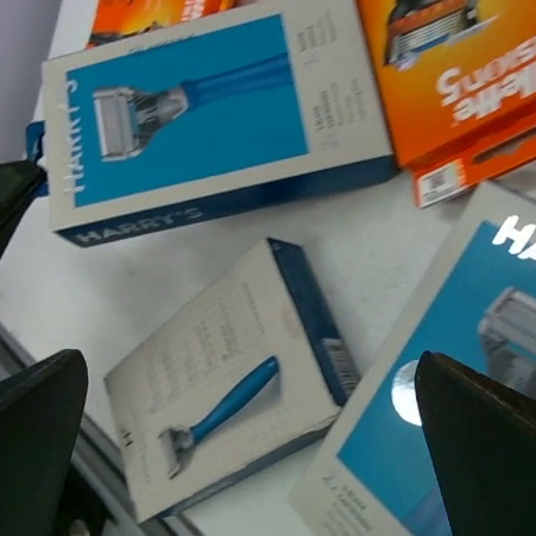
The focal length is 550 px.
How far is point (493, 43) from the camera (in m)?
0.250
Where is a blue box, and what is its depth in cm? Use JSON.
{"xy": [243, 109], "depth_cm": 30.4}
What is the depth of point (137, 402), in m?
0.389
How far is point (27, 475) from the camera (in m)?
0.112
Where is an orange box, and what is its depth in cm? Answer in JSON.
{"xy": [500, 70], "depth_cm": 24.7}
